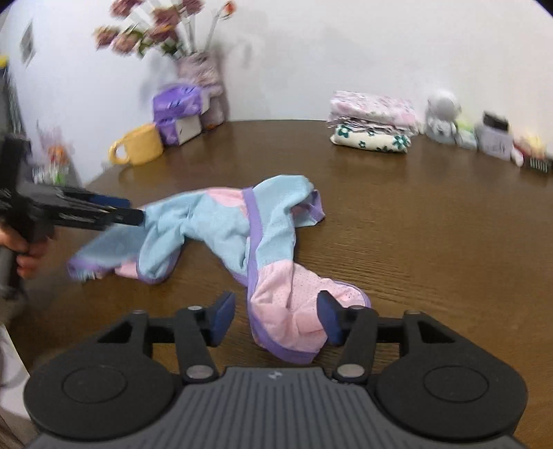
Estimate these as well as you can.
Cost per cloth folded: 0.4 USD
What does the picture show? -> It shows a black gripper in front of a crumpled multicoloured cloth on a brown table, with a mug, flowers and folded cloths behind.
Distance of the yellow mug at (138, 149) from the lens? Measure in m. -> 0.545 metres
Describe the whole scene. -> A crumpled blue, pink and purple cloth lies on a dark brown table, with black gripper fingers in the foreground. Folded cloths, a yellow mug and a vase of flowers sit toward the back of the table. Another dark device is partly visible at the left, and the wall behind is pale.
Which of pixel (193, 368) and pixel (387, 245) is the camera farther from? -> pixel (387, 245)
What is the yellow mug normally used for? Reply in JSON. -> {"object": "yellow mug", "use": "holding drinks"}
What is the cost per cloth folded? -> 0.4 USD
